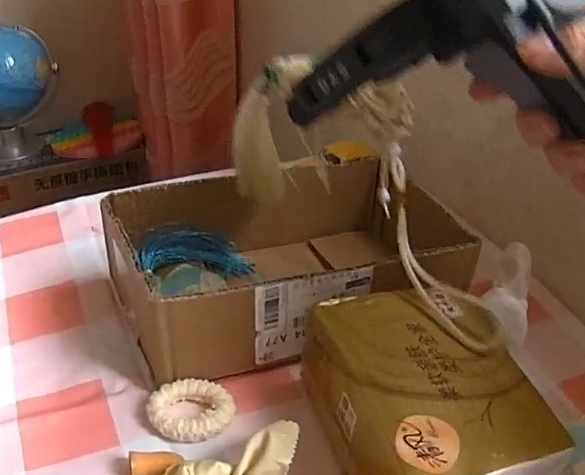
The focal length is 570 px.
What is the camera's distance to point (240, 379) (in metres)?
0.34

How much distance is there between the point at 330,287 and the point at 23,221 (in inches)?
12.18

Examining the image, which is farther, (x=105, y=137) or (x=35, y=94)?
(x=105, y=137)

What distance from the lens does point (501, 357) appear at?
286 mm

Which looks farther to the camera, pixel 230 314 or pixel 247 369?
pixel 247 369

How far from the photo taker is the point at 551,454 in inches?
9.18

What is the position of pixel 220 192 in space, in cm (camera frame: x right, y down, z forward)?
(-5.3, -3.4, 42.6)

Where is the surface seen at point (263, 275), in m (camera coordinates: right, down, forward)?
(-0.022, 0.029, 0.431)

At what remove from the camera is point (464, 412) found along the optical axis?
0.25m

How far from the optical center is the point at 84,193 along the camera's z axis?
3.582ft

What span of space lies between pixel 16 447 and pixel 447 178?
460 millimetres

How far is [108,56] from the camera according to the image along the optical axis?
1228 mm

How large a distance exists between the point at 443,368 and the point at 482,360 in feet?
0.08

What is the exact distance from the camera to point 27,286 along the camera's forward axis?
40.5 centimetres

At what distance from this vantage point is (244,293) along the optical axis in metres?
0.30

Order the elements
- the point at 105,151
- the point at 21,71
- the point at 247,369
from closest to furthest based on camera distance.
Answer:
1. the point at 247,369
2. the point at 21,71
3. the point at 105,151

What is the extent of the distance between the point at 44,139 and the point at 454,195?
914mm

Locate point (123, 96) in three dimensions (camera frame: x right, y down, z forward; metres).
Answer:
(-0.383, -0.346, 1.288)

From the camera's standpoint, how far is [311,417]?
0.32 m

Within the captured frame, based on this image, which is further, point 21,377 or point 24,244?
point 24,244

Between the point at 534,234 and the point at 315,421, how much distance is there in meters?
0.28

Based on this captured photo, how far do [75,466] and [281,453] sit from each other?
0.12 meters

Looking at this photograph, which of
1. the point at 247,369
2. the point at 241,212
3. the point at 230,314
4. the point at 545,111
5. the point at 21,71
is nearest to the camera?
the point at 545,111
